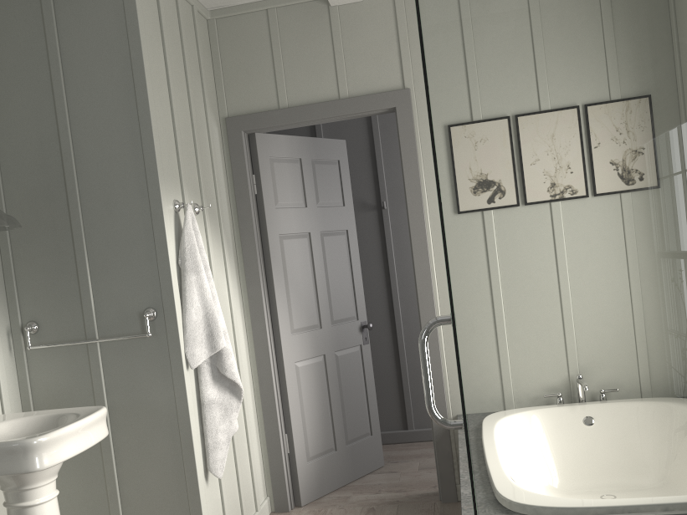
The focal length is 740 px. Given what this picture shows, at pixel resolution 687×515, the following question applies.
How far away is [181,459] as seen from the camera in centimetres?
306

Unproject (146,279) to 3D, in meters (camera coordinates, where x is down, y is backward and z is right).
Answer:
(0.09, -3.07, -0.82)

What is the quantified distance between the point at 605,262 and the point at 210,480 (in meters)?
2.58

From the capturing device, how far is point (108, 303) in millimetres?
3094

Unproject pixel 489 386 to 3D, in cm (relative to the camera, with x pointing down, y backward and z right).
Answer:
(18, -105, 21)

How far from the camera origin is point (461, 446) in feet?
10.7

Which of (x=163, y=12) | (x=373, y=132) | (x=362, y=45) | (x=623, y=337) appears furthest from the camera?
(x=373, y=132)

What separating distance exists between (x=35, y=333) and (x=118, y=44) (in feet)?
4.19

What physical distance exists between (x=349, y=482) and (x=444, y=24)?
3.77 meters

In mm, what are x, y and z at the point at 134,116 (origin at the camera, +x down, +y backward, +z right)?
(-583, -3065, -866)

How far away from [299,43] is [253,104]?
0.40 m

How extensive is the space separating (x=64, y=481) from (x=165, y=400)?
60cm

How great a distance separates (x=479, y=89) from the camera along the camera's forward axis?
1044mm

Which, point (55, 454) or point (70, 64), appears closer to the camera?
point (55, 454)

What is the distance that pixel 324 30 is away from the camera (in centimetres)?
398

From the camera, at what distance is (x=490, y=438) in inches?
41.3

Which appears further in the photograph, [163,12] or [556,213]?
[163,12]

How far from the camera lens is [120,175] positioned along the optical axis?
308 centimetres

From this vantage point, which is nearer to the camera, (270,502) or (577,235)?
(577,235)

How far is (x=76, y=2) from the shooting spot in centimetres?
309

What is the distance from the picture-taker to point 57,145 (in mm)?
3116

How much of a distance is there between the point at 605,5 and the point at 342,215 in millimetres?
3619

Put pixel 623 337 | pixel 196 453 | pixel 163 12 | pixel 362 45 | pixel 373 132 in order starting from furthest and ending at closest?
1. pixel 373 132
2. pixel 362 45
3. pixel 163 12
4. pixel 196 453
5. pixel 623 337
